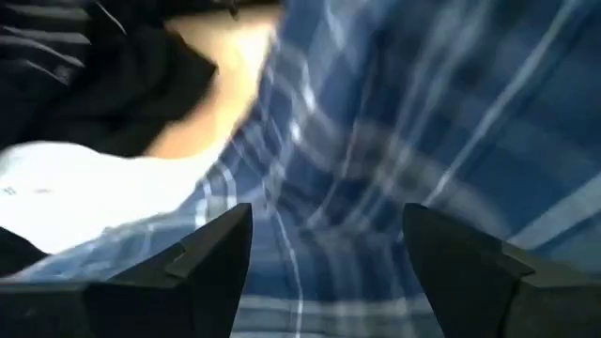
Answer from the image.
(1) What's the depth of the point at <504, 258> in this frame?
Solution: Approx. 7 centimeters.
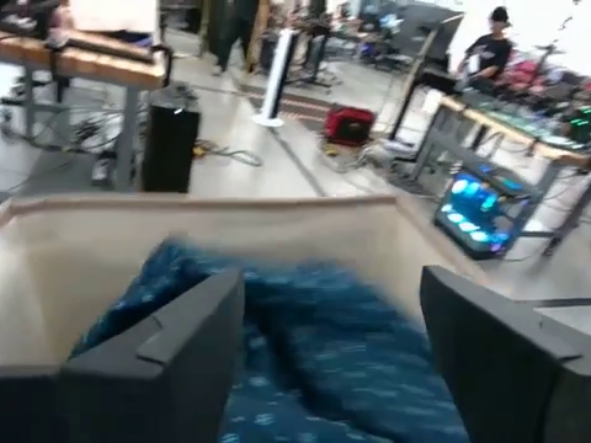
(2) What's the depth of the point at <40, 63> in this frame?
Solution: Approx. 130 centimeters.
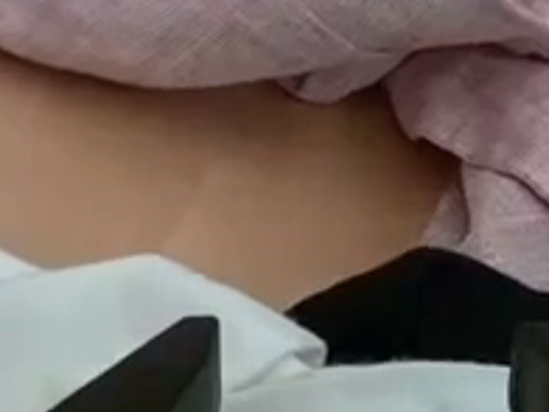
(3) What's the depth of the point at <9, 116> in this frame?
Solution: Approx. 23 centimeters.
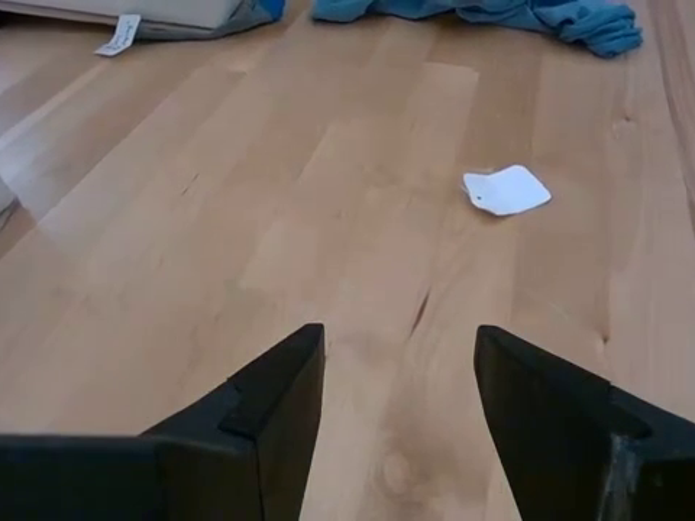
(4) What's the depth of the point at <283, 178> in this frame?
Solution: Approx. 31 centimeters.
